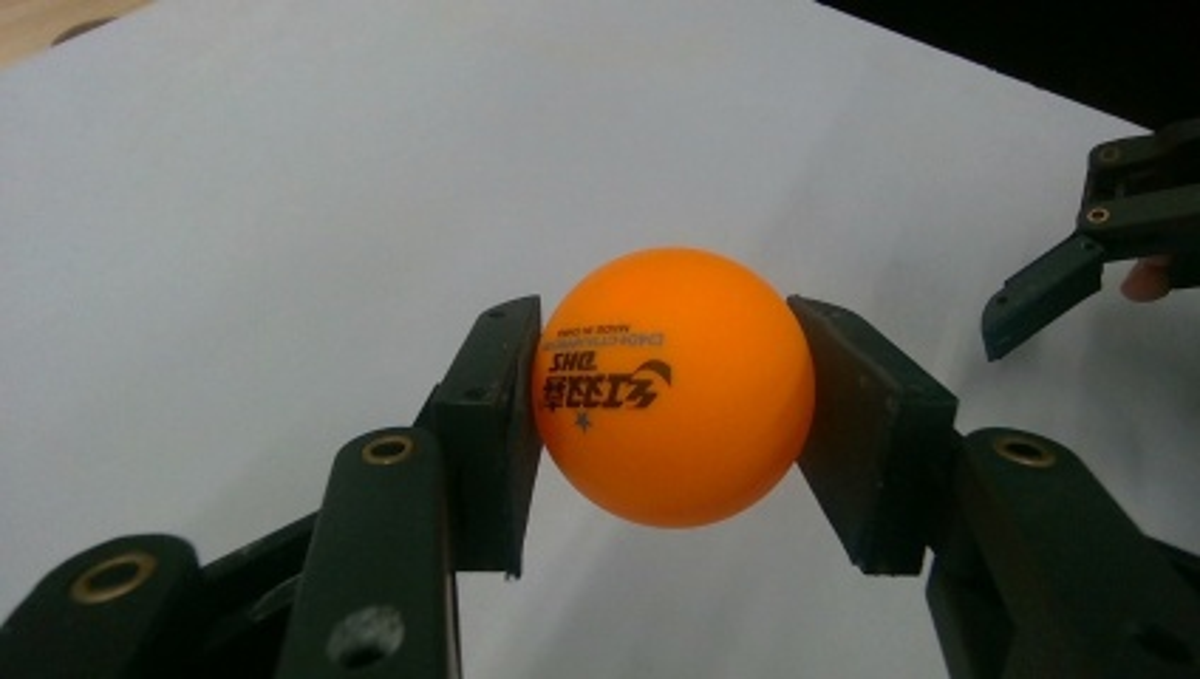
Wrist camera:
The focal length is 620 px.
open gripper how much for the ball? About 0.041 metres
